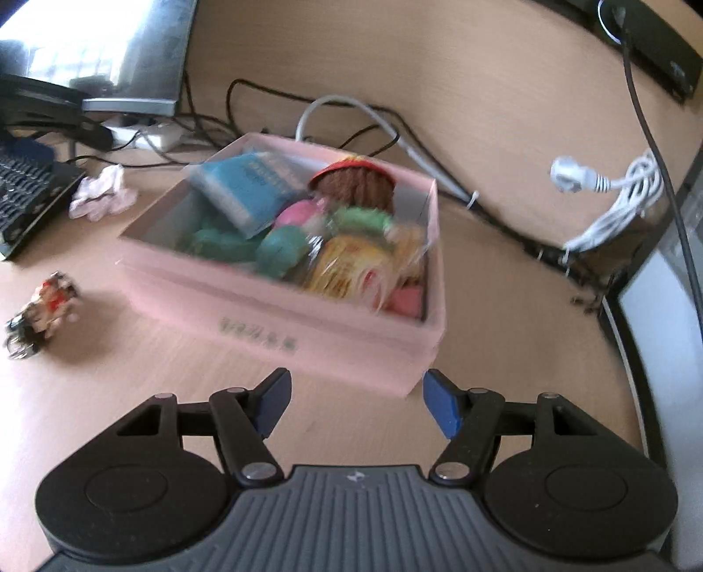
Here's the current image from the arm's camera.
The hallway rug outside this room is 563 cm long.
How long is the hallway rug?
The hallway rug is 563 cm long.
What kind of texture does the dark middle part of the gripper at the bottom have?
Parallel ridges
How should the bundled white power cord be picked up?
Gently, by its coiled bundle
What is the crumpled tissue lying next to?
The crumpled tissue is lying next to the black keyboard.
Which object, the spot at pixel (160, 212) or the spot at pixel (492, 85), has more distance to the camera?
the spot at pixel (492, 85)
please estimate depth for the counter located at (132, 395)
17.1 centimeters
